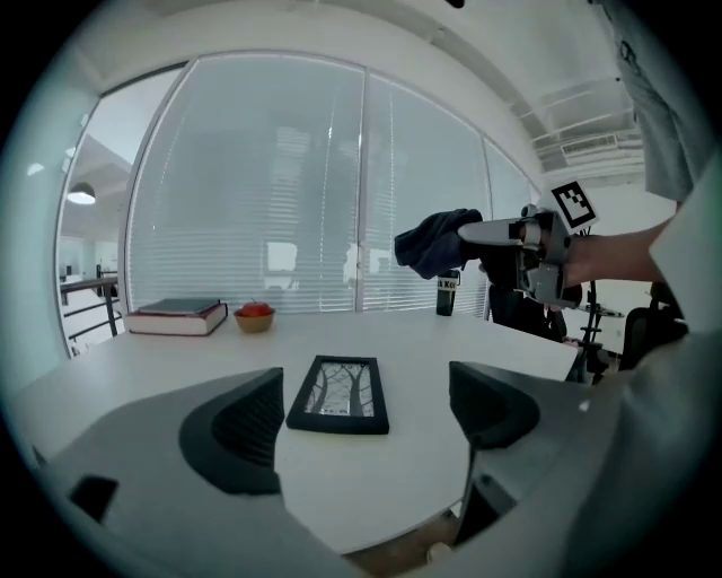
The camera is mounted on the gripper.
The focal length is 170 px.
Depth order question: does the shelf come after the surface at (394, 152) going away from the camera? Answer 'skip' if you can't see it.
skip

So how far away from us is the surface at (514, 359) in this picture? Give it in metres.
Somewhere near 0.301 meters.

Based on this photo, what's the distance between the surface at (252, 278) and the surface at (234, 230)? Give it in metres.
Approximately 0.209 meters.

